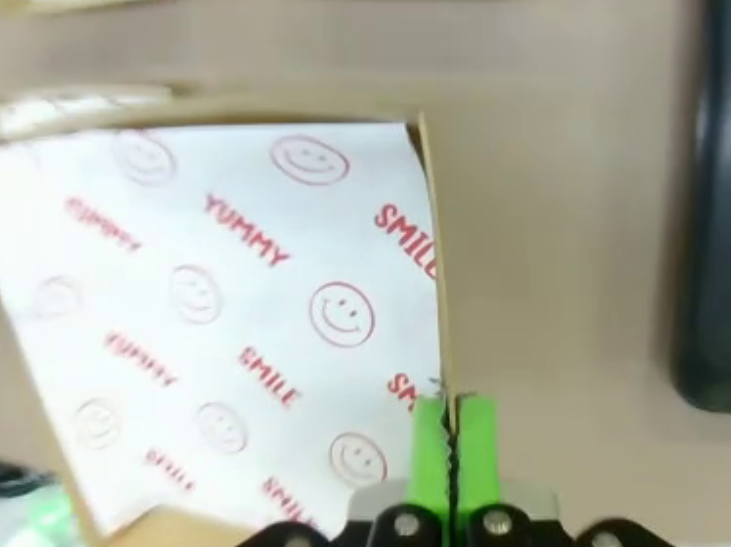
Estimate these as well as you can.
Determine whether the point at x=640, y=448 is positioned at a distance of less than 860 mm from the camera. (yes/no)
yes

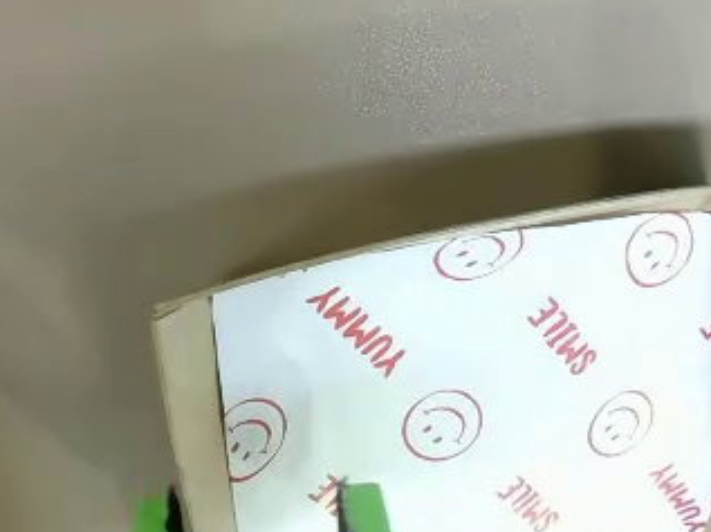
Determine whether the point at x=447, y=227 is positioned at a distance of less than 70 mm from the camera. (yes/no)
no

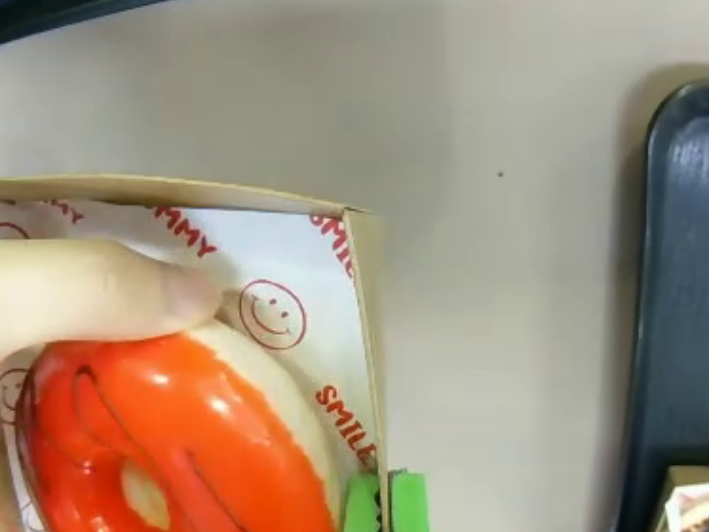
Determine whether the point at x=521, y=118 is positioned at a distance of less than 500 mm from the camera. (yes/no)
yes

